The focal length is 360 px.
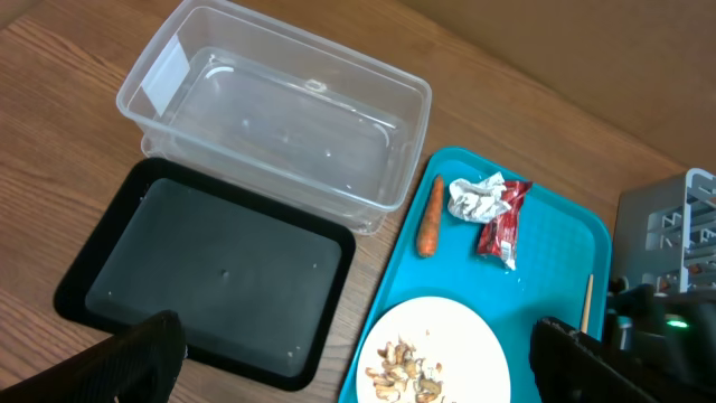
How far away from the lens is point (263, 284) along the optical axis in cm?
42.8

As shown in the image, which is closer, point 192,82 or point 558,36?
point 192,82

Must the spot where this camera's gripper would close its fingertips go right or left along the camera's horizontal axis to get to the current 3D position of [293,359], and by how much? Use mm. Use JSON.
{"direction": "left", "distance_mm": 73}

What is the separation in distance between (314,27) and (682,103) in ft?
1.944

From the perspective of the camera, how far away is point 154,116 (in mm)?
435

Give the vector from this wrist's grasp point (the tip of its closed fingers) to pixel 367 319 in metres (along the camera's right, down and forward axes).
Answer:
(0.010, 0.108, 0.346)

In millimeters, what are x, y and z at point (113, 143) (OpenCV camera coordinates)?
(-303, -73, 443)

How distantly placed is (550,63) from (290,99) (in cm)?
44.1

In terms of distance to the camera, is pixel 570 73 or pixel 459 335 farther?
pixel 570 73

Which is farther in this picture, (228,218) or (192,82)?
(192,82)

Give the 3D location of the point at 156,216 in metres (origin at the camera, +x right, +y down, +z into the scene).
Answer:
(-0.241, 0.016, 0.427)

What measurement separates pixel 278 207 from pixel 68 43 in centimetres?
35.6

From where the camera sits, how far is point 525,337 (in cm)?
47.9

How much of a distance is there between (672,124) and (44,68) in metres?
0.933

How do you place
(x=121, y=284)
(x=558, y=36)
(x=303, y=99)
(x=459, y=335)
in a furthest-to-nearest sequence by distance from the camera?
1. (x=558, y=36)
2. (x=303, y=99)
3. (x=459, y=335)
4. (x=121, y=284)

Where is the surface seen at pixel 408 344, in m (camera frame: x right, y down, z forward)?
(0.059, 0.170, 0.437)

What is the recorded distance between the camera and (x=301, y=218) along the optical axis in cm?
45.3

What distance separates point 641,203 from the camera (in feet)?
1.816

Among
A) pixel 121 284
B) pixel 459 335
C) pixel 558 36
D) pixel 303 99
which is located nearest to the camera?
pixel 121 284

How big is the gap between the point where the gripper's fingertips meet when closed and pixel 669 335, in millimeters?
312

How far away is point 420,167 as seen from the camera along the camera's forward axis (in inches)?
20.97

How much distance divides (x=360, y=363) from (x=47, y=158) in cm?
43.6

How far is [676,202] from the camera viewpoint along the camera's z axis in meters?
0.500

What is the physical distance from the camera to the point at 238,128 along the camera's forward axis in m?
0.487

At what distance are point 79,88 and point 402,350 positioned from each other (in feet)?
1.700

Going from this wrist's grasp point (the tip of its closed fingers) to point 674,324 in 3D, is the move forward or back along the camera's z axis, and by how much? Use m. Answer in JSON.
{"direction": "forward", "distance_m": 0.182}

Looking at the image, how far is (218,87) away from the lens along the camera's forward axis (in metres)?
0.500
